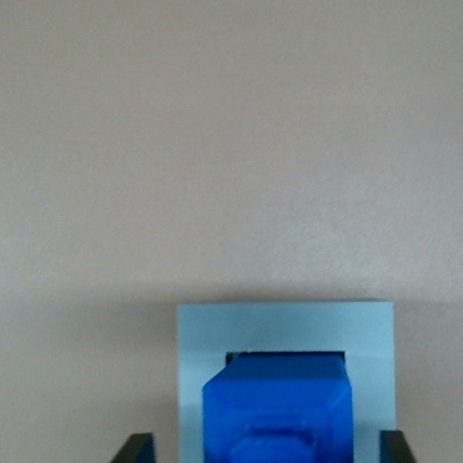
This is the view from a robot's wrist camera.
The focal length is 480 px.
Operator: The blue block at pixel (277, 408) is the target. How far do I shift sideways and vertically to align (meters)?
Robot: 0.003 to the right / 0.014 up
